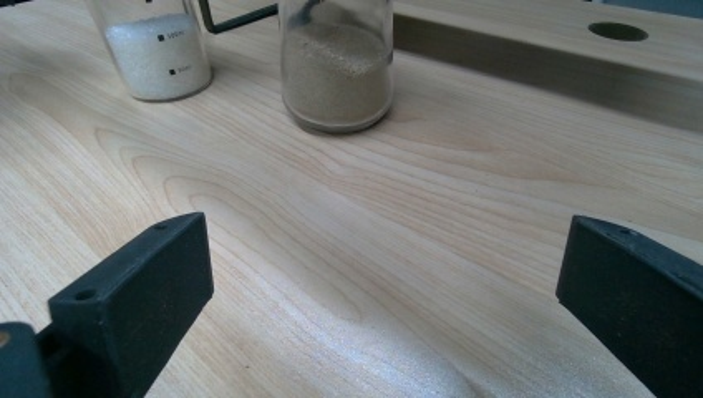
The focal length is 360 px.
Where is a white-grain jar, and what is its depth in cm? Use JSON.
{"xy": [158, 50], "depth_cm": 19.2}
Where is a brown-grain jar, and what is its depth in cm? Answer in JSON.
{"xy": [335, 67], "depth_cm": 16.5}
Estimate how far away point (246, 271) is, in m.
0.128
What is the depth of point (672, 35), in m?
0.276
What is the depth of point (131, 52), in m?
0.190
